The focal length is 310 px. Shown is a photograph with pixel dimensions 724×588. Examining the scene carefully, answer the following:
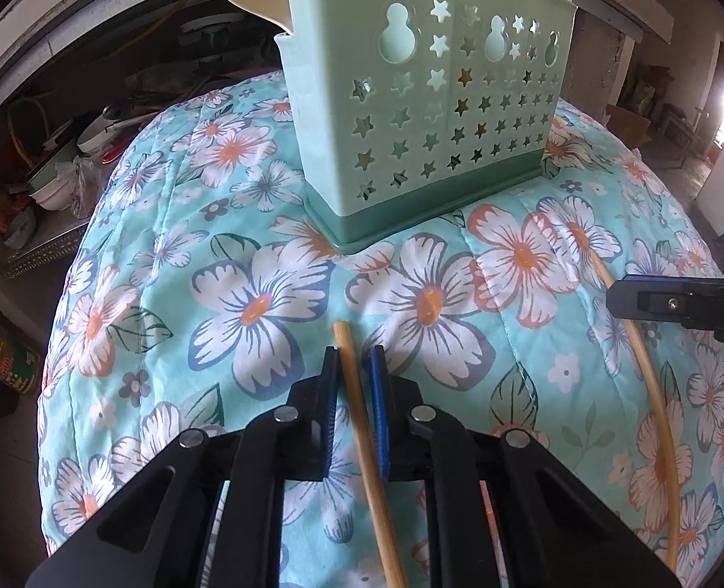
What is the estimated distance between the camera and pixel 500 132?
0.153 m

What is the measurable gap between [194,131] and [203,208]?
0.130 m

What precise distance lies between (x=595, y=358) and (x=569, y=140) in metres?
0.230

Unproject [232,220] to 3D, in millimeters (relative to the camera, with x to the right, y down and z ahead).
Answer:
(-74, -42, 160)

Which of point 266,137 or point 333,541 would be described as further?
point 266,137

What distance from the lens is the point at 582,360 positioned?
11.7 cm

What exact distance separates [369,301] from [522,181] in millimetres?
144

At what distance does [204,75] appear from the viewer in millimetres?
472

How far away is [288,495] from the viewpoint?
0.094m

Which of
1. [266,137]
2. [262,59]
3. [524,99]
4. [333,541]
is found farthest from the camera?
[262,59]

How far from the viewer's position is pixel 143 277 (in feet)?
0.447

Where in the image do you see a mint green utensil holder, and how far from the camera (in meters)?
[428, 112], 0.119 meters

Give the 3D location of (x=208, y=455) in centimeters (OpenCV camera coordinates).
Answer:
(-4.0, 4.3, 6.5)

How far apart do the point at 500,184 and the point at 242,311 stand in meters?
0.174

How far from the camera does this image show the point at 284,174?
0.185 m

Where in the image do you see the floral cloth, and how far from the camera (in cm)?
[252,303], 13.5 cm

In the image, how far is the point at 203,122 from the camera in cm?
23.4

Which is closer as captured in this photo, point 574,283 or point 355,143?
point 355,143

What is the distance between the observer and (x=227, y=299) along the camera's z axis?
137 millimetres
